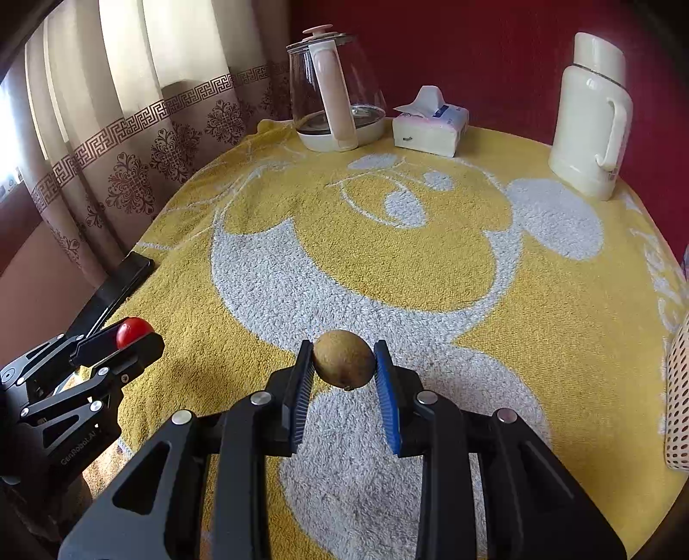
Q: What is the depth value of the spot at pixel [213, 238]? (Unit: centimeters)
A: That's 26.2 cm.
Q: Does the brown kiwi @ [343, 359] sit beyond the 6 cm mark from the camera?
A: Yes.
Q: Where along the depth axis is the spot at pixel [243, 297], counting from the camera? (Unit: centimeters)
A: The camera is 20.3 cm from the spot at pixel [243, 297].
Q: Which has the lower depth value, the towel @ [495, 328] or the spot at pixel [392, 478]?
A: The spot at pixel [392, 478], by the look of it.
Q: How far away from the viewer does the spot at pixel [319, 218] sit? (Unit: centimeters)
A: Around 25.6 cm.
